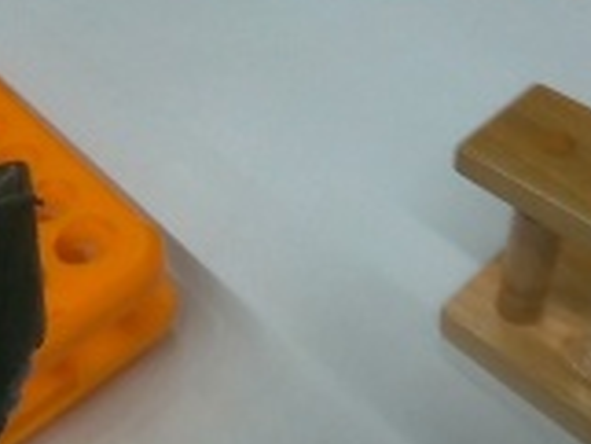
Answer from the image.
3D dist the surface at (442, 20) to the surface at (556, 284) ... 17.1 centimeters
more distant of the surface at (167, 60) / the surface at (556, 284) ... the surface at (167, 60)
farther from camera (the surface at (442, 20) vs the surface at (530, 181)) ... the surface at (442, 20)
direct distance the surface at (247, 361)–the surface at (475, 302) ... 7.4 centimeters
